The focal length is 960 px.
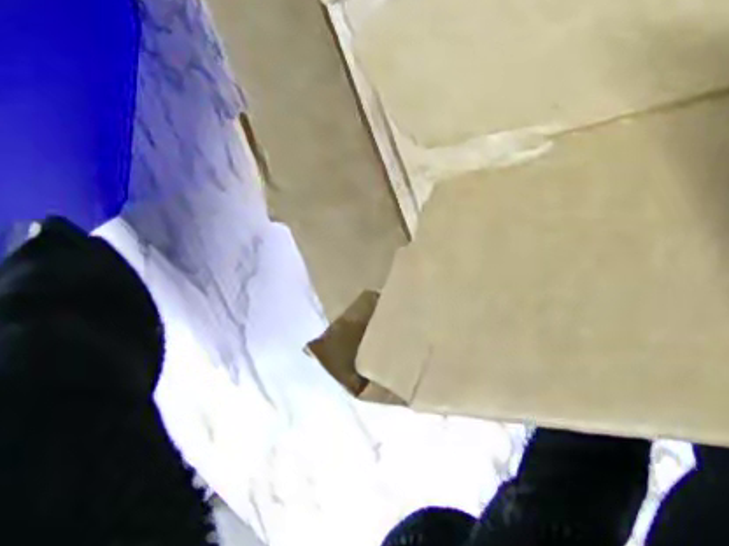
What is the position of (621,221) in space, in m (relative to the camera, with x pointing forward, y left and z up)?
(0.147, -0.040, 0.008)

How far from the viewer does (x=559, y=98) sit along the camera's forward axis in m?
0.183

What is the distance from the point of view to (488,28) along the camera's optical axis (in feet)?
0.619

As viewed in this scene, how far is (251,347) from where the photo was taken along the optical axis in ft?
1.248

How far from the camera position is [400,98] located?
22.0 centimetres

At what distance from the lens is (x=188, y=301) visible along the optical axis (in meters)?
0.407

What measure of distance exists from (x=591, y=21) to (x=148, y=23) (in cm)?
18.9

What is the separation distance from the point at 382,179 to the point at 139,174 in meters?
0.167

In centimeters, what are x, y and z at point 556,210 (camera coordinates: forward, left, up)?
(16.5, -3.3, 1.1)

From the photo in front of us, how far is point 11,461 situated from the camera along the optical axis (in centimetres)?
7.4

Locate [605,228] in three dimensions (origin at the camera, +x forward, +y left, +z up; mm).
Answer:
(149, -38, 7)

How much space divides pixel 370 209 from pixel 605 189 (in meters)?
0.097

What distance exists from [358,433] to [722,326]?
0.762 feet

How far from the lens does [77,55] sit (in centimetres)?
31.0

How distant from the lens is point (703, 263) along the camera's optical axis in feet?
0.419

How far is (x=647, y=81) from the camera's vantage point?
164 mm
